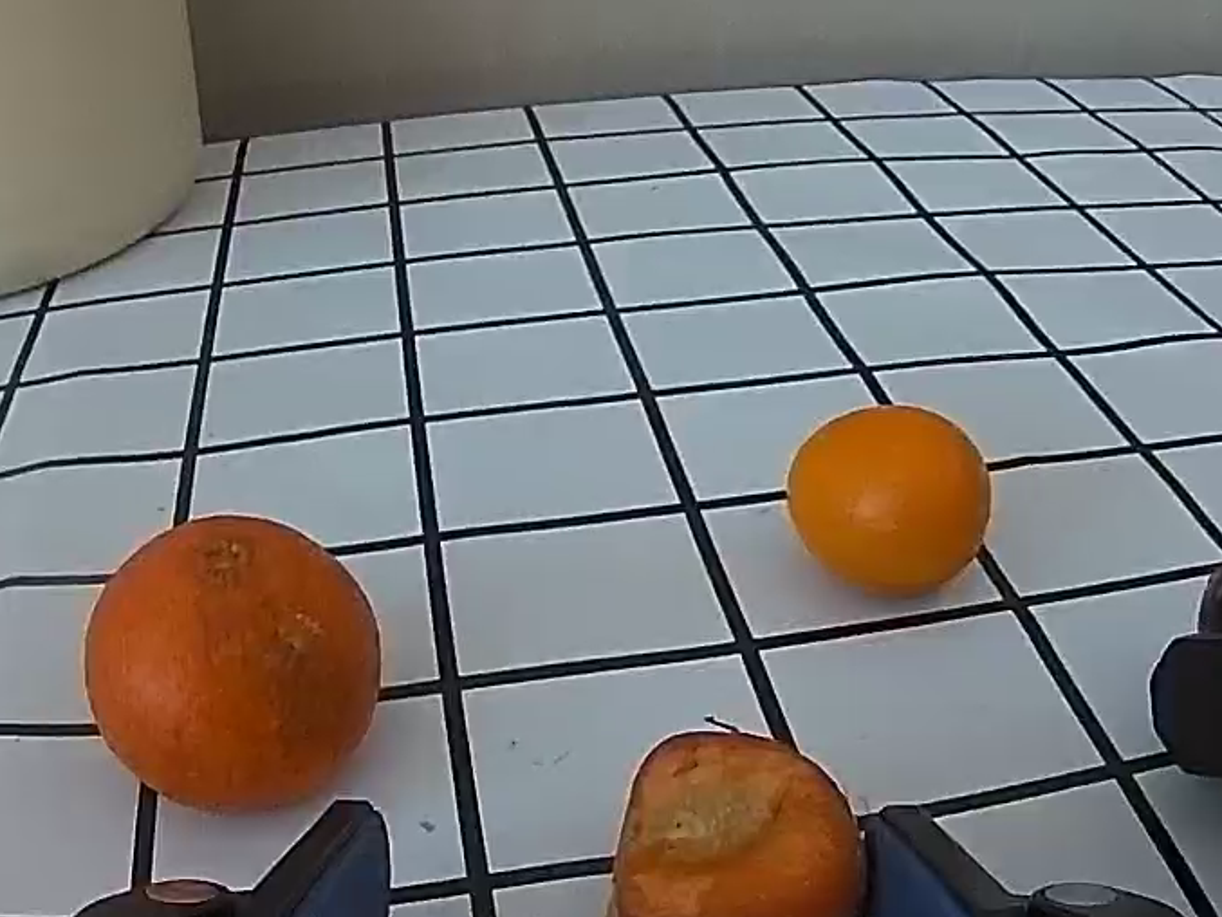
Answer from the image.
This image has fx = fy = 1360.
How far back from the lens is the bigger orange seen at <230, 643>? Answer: 16.7 cm
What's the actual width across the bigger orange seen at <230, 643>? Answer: 4.0 cm
